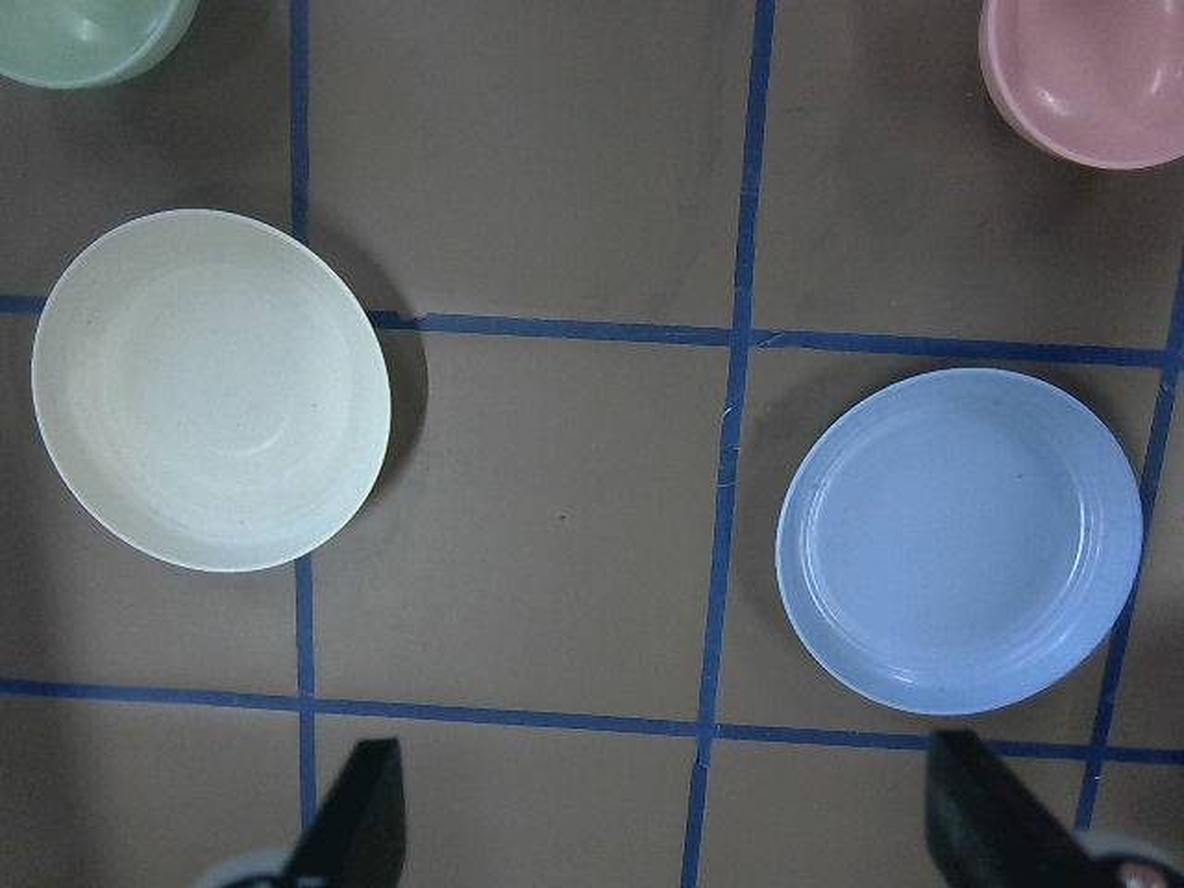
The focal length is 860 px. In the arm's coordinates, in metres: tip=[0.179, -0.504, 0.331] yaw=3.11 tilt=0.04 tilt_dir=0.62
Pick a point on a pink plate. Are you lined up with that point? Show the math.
Pink plate: at (1083, 74)
Spot straight below the gripper: (637, 463)
Gap right in the picture ≈ 0.231 m
Gap up in the picture ≈ 0.201 m
Picture right, in the arm's axes = (cos(yaw), sin(yaw)) = (cos(3.11), sin(3.11)) = (-1.000, 0.032)
Picture up, in the arm's axes = (-sin(yaw), cos(yaw)) = (-0.032, -1.000)
Move = gap right * picture right + gap up * picture up = 0.231 * (-1.000, 0.032) + 0.201 * (-0.032, -1.000) = (-0.237, -0.194) m
Target = tip + move = (0.179, -0.504) + (-0.237, -0.194) = (-0.058, -0.698) m
Distance to move = sqrt((-0.237)^2 + (-0.194)^2) = 0.306 m
Lined up (within 0.02 m)? 0.306 >= 0.02, so no
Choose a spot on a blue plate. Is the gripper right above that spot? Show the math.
Blue plate: at (959, 531)
Spot straight below the gripper: (637, 463)
Gap right in the picture ≈ 0.184 m
Gap up in the picture ≈ -0.043 m
Picture right, in the arm's axes = (cos(yaw), sin(yaw)) = (cos(3.11), sin(3.11)) = (-1.000, 0.032)
Picture up, in the arm's axes = (-sin(yaw), cos(yaw)) = (-0.032, -1.000)
Move = gap right * picture right + gap up * picture up = 0.184 * (-1.000, 0.032) + (-0.043) * (-0.032, -1.000) = (-0.183, 0.049) m
Target = tip + move = (0.179, -0.504) + (-0.183, 0.049) = (-0.004, -0.455) m
Distance to move = sqrt((-0.183)^2 + 0.049^2) = 0.189 m
Lined up (within 0.02 m)? 0.189 >= 0.02, so no
